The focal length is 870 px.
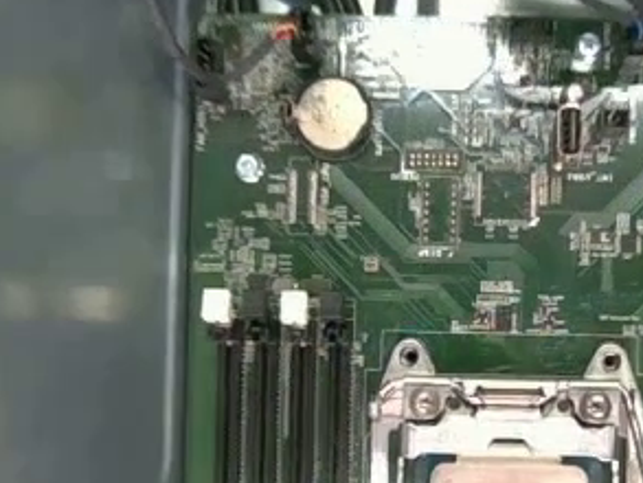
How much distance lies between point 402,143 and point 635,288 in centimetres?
7.6

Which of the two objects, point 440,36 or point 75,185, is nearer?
point 75,185

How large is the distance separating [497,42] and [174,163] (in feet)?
0.313

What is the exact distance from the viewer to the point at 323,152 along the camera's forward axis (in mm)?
249

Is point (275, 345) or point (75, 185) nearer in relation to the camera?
point (75, 185)

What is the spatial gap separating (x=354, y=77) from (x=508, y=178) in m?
0.052

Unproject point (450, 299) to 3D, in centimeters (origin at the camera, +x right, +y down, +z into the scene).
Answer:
(3.6, 1.6, 24.0)

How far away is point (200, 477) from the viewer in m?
0.245

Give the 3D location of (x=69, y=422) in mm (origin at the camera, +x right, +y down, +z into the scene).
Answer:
(-52, 38, 189)

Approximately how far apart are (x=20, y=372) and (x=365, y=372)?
9.8 cm

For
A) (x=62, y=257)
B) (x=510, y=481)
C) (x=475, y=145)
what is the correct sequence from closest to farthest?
(x=62, y=257), (x=510, y=481), (x=475, y=145)

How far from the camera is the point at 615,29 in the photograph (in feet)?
0.790

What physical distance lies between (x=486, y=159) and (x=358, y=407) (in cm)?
7.8

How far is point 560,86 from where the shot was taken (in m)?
0.242

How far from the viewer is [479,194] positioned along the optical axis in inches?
9.54

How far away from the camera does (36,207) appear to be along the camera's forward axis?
178 millimetres

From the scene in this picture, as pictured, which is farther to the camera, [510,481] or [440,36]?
[440,36]

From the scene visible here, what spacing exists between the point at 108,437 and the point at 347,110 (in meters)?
0.106

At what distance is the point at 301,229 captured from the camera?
0.820 feet

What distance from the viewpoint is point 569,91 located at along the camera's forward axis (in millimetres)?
229

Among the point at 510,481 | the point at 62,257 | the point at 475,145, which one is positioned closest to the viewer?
the point at 62,257

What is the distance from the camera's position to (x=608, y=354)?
0.229 metres

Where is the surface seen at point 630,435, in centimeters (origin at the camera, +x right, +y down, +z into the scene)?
(8.4, 5.3, 22.5)
